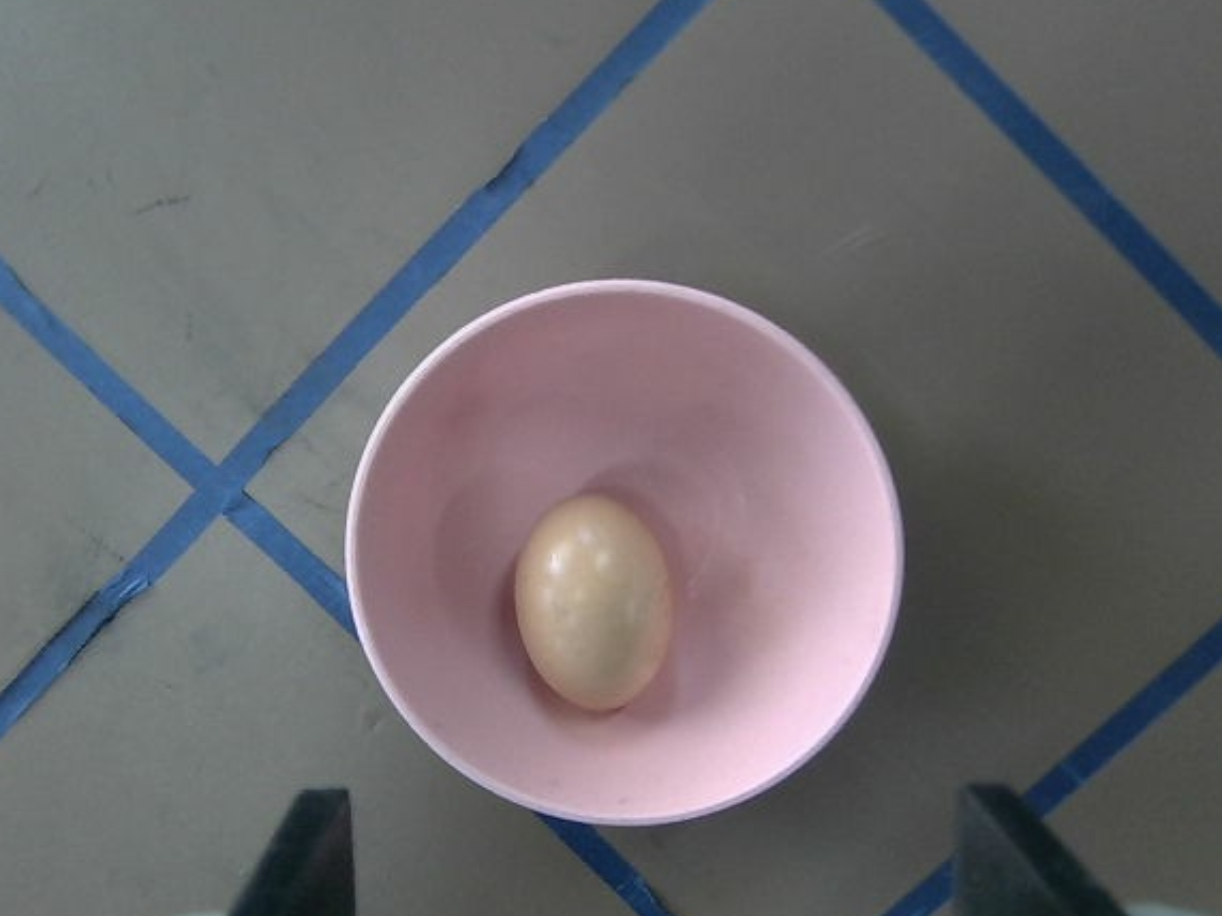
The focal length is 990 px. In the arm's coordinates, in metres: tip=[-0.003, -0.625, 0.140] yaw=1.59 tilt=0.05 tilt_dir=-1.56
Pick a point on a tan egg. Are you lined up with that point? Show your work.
Tan egg: pixel (591, 589)
Where the gripper would land: (637, 634)
Offset right in the picture ≈ -0.012 m
Offset up in the picture ≈ 0.012 m
Picture right, in the arm's axes = (cos(yaw), sin(yaw)) = (cos(1.59), sin(1.59)) = (-0.019, 1.000)
Picture up, in the arm's axes = (-sin(yaw), cos(yaw)) = (-1.000, -0.019)
Move = offset right × picture right + offset up × picture up = -0.012 × (-0.019, 1.000) + 0.012 × (-1.000, -0.019) = (-0.012, -0.012) m
New position = tip + move = (-0.003, -0.625) + (-0.012, -0.012) = (-0.015, -0.637) m
Length of the move = √((-0.012)² + (-0.012)²) = 0.017 m
Lined up (within 0.02 m)? 0.017 < 0.02, so yes
